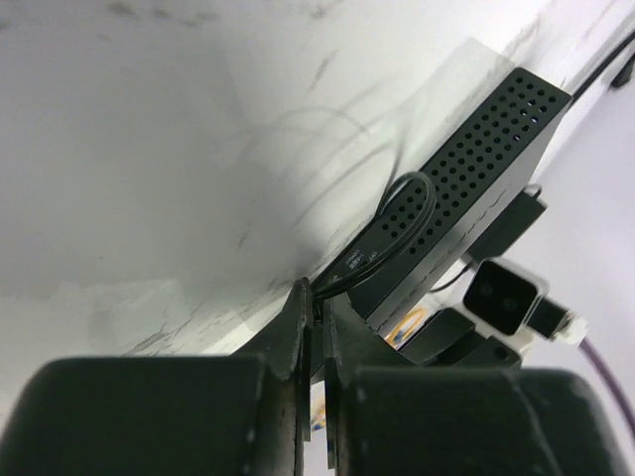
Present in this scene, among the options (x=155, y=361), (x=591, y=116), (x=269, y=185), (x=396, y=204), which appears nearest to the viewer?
(x=155, y=361)

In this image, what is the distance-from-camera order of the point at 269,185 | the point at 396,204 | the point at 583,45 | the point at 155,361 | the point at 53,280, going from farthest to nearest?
the point at 583,45, the point at 396,204, the point at 269,185, the point at 53,280, the point at 155,361

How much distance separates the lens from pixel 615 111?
15.75 inches

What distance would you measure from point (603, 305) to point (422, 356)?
52.6 centimetres

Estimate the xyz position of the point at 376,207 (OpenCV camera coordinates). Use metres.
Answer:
(0.022, -0.013, 0.159)

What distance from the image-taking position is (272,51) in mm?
68

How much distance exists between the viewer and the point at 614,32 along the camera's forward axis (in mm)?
244

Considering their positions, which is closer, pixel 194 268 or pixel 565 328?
pixel 194 268

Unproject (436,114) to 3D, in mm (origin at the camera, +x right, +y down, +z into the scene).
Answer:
(40, -44, 136)

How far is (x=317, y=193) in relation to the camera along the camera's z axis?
115 mm

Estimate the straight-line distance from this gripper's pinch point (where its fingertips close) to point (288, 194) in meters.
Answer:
0.055

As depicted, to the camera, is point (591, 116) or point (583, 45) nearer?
point (583, 45)

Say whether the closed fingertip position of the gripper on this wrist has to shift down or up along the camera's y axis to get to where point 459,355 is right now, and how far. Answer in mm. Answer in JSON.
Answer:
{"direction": "down", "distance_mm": 52}

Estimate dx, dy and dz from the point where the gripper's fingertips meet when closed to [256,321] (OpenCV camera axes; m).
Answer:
(-0.025, 0.014, 0.004)

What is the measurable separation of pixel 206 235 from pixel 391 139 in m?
0.067

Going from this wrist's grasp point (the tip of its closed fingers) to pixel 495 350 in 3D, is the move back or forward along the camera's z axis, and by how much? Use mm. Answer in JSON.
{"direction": "forward", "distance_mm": 77}

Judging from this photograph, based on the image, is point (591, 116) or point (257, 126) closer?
point (257, 126)

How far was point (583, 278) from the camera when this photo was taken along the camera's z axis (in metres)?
0.585

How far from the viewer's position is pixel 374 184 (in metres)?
0.141

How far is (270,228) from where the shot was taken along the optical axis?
0.110 m

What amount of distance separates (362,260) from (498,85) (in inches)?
3.62

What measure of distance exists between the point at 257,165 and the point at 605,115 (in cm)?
46.6

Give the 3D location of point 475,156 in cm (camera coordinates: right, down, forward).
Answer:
(6.1, -3.4, 15.6)

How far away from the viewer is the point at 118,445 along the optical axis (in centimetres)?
3.0

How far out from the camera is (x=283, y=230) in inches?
4.57

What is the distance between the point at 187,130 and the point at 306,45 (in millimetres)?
27

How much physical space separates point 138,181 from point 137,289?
31mm
